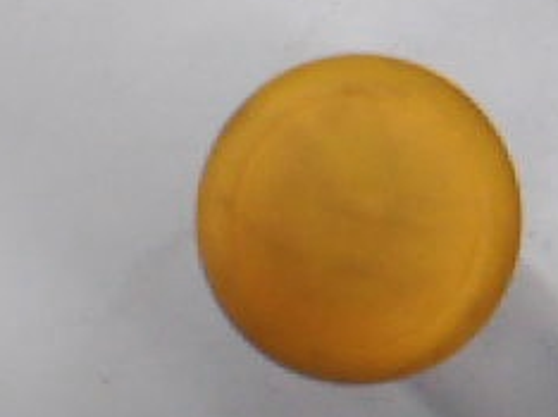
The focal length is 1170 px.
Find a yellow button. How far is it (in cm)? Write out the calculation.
Pixel: (356, 208)
Opposite edges: (358, 55), (358, 382)
Apparent span = 382 - 55 = 327 px
Real span ≈ 3.8 cm
Depth = focal length × real span / apparent span = 1170 × 3.8 / 327 = 13.6 cm
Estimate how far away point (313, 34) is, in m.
0.207
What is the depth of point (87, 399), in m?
0.210
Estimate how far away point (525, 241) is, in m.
0.207
